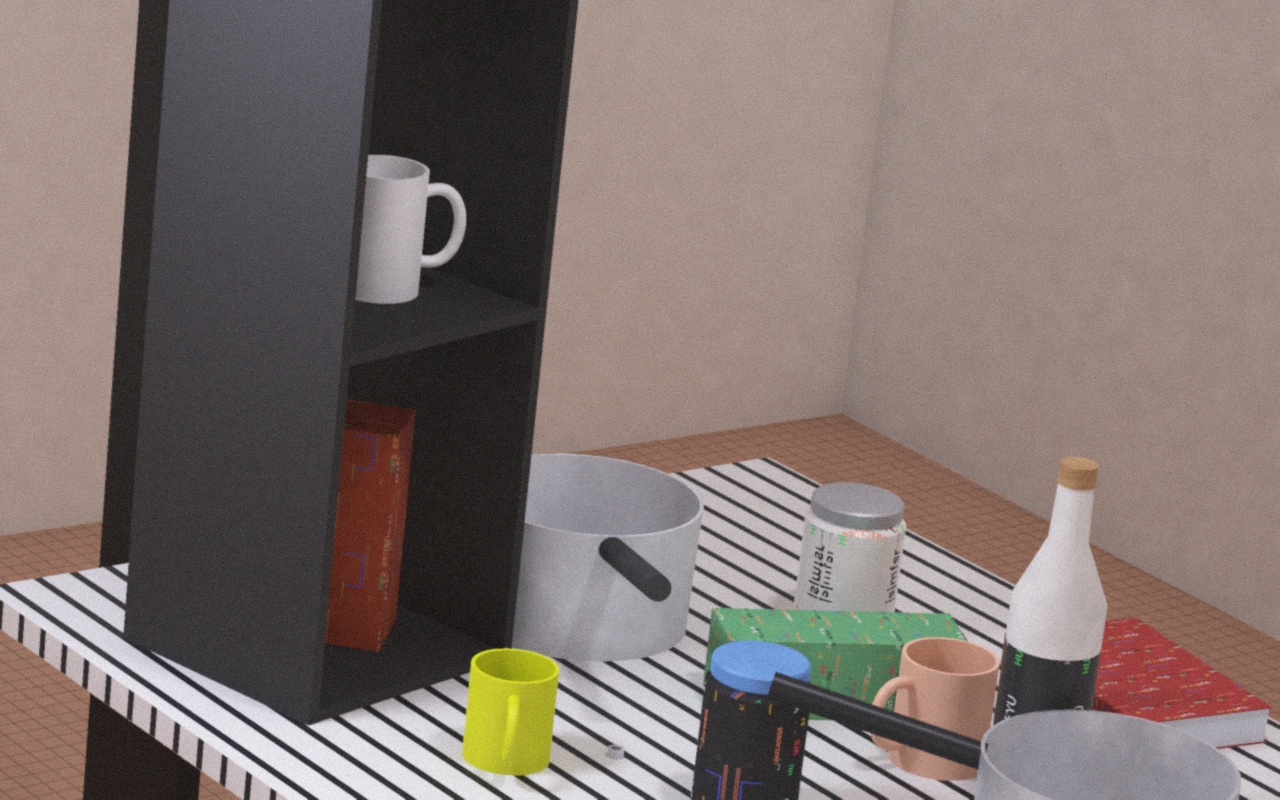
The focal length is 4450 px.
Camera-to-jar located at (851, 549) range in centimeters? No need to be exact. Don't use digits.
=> Three hundred eighty-two centimetres
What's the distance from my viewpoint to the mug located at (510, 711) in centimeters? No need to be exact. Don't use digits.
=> Three hundred forty-nine centimetres
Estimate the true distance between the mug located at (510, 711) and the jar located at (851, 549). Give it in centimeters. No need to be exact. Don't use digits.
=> Forty-five centimetres
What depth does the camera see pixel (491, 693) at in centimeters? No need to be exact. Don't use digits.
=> Three hundred fifty-two centimetres
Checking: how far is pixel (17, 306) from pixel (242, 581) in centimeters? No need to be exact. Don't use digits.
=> Two hundred eighty centimetres
